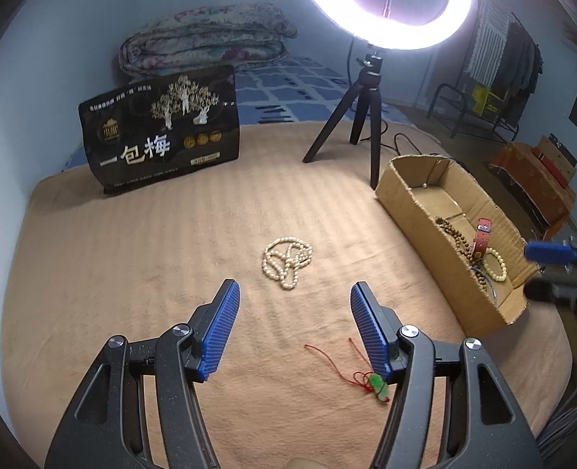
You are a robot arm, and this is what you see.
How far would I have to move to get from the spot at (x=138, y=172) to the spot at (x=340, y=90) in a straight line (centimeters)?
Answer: 73.3 cm.
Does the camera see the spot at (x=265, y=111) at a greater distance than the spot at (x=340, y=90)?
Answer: No.
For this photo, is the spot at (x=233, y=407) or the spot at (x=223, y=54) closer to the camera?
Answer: The spot at (x=233, y=407).
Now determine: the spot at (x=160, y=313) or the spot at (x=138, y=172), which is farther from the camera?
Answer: The spot at (x=138, y=172).
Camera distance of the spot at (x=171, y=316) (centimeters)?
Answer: 19.6 cm.
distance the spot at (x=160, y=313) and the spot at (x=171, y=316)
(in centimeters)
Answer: 1.3 cm.
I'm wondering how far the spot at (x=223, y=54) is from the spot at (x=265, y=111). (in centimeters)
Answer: 51.4 cm.
